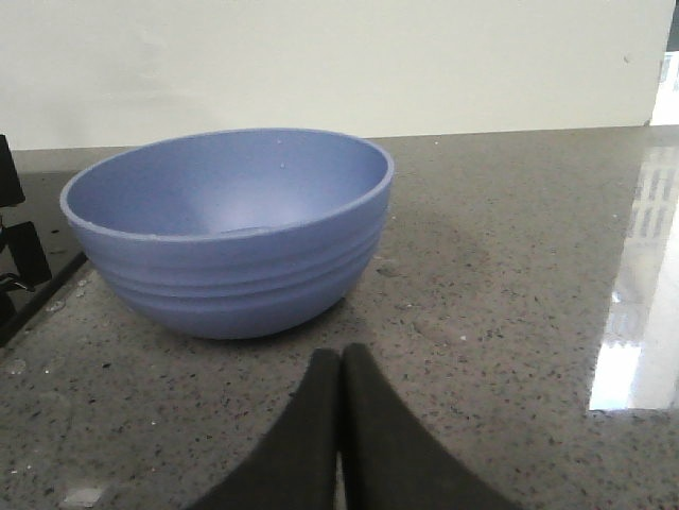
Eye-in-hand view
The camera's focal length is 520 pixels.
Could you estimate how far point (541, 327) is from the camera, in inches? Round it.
10
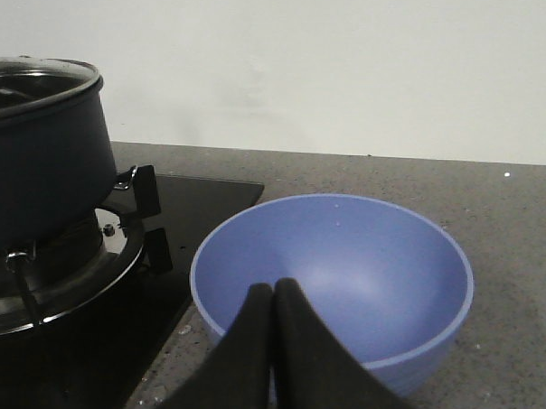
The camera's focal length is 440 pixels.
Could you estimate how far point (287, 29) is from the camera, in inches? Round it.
19
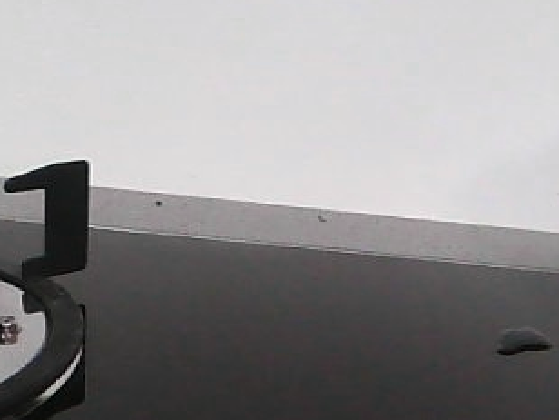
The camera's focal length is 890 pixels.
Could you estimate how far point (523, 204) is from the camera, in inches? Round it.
23
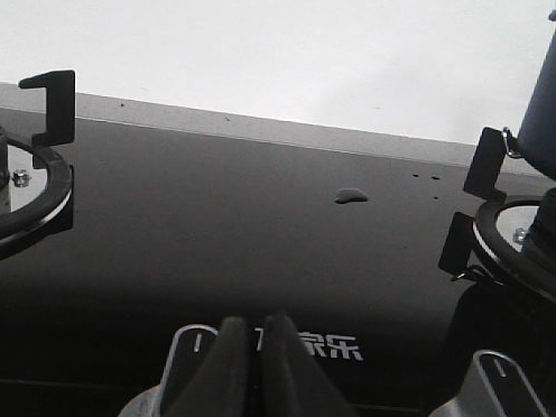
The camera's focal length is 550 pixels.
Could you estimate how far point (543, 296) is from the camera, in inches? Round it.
12
